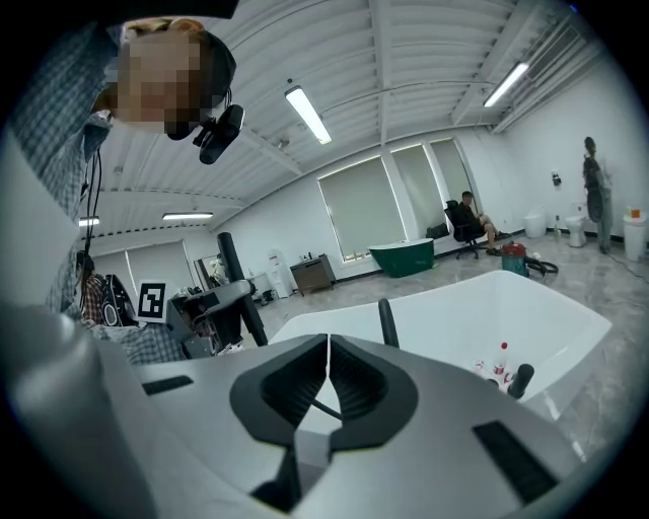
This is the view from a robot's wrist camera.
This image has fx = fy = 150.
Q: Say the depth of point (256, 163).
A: The distance between the lens and point (256, 163) is 235.7 centimetres.
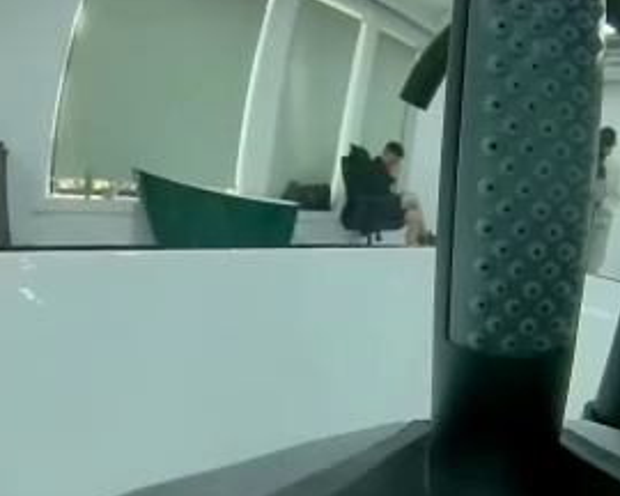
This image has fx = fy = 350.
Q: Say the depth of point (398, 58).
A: The distance between the lens and point (398, 58) is 351.7 centimetres.
